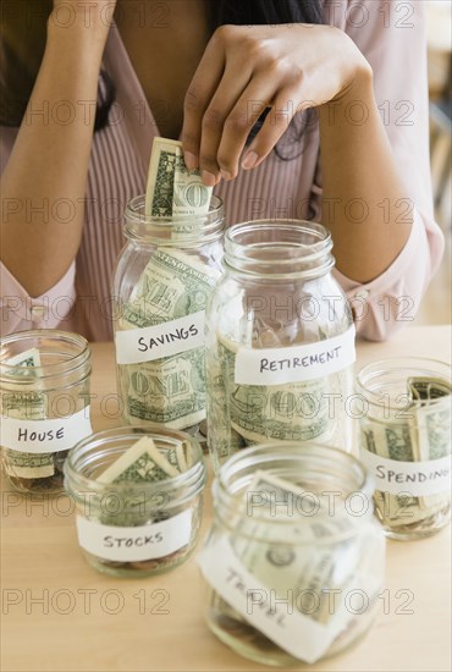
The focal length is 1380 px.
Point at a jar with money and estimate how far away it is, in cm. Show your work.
Location: (277, 340)
Edge pixels: (275, 440), (282, 220)
Apparent span = sqrt((282 - 275)^2 + (440 - 220)^2) = 220 px
Physical span: about 15.4 cm
Distance from the camera = focal length * physical span / apparent span = 1380 * 15.4 / 220 = 96.6 cm
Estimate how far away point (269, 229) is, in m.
1.007
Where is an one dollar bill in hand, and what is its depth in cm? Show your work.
Location: (174, 183)
Edge pixels: (155, 138), (186, 214)
Apparent span = sqrt((186 - 155)^2 + (214 - 138)^2) = 82 px
Physical span: about 6.0 cm
Distance from the camera = focal length * physical span / apparent span = 1380 * 6.0 / 82 = 101.0 cm
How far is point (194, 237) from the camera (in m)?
1.008
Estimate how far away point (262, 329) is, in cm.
97.3
